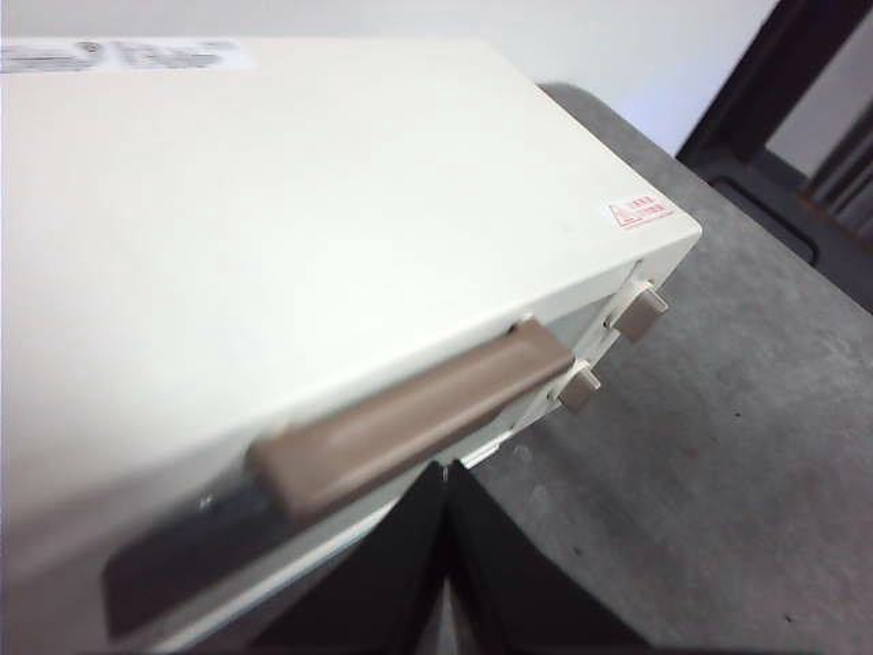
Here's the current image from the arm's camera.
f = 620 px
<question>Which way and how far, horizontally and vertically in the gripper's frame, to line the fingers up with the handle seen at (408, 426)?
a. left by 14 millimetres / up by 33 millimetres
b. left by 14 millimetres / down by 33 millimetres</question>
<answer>b. left by 14 millimetres / down by 33 millimetres</answer>
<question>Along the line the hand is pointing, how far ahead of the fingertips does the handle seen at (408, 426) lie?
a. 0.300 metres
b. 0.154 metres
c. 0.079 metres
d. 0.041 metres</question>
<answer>c. 0.079 metres</answer>
